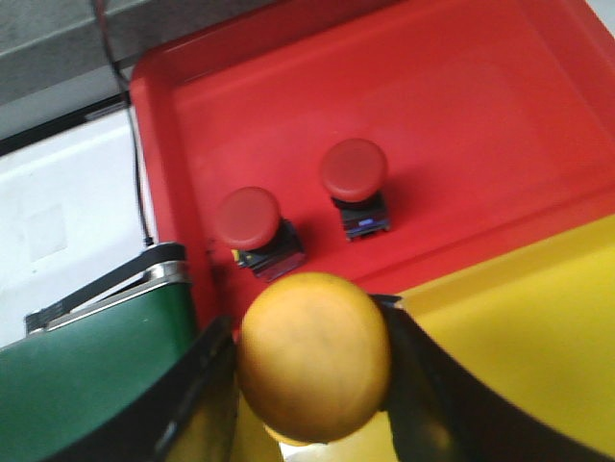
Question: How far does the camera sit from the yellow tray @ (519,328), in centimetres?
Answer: I'd say 28.8 cm.

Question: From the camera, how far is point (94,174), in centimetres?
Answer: About 39.4 cm.

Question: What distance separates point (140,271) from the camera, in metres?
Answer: Roughly 0.274 m from the viewpoint.

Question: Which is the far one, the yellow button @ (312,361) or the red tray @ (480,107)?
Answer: It's the red tray.

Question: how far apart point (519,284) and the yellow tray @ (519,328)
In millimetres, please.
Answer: My estimate is 27 mm.

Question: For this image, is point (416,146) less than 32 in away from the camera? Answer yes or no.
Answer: Yes

